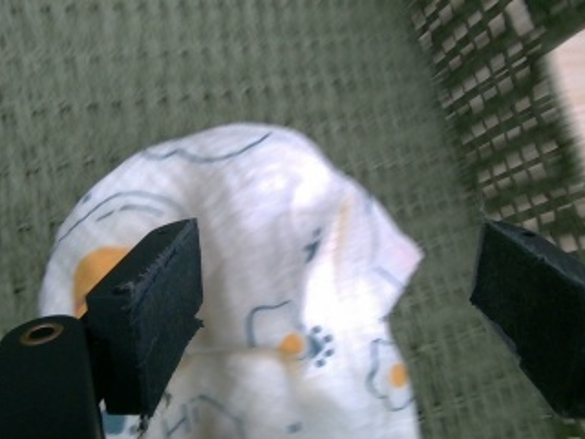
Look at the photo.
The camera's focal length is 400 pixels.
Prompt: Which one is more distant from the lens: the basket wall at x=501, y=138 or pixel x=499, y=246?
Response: basket wall at x=501, y=138

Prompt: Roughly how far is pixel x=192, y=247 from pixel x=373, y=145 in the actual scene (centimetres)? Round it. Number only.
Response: 15

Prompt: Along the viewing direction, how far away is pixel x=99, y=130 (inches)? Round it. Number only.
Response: 7

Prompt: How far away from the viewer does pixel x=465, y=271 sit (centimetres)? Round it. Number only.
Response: 21

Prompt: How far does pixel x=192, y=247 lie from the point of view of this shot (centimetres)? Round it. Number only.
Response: 9

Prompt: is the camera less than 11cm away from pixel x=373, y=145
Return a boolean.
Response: False

